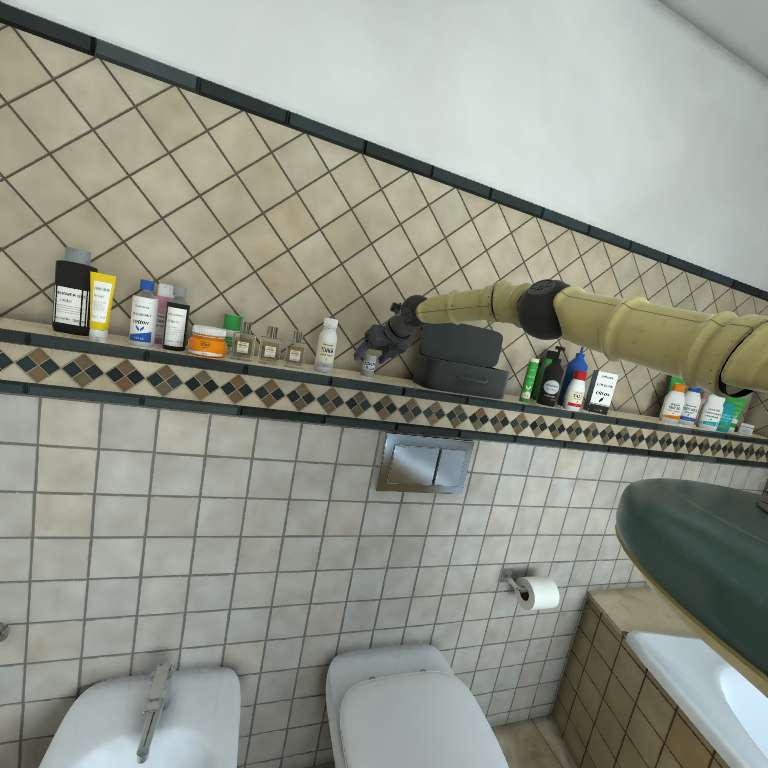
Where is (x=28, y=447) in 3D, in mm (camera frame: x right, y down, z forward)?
(-709, 127, 718)

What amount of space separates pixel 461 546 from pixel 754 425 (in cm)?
155.6

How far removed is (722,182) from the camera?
1350mm

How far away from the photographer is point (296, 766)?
107.8 cm

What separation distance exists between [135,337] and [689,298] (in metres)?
1.857

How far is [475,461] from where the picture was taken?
41.57 inches

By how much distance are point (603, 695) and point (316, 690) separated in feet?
3.075

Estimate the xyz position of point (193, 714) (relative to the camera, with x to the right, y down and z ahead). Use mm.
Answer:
(-432, 749, 816)

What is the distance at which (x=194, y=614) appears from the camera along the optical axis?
89.0cm

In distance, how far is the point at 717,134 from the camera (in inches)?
51.10

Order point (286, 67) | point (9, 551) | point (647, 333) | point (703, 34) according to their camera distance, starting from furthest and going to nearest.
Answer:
point (703, 34) → point (286, 67) → point (9, 551) → point (647, 333)

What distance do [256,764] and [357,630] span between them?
0.473 metres

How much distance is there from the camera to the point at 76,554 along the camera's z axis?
783mm

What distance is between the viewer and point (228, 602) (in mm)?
910

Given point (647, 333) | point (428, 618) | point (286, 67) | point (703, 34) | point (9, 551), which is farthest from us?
point (703, 34)

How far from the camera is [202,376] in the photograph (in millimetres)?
789

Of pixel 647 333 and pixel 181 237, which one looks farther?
pixel 181 237

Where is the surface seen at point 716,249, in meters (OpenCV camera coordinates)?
(1.301, -0.526, 1.409)

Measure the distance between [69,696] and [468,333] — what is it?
1344mm

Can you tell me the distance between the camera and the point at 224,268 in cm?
90.4

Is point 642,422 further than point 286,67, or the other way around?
point 642,422

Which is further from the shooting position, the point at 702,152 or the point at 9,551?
the point at 702,152

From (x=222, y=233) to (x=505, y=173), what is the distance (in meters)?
0.831
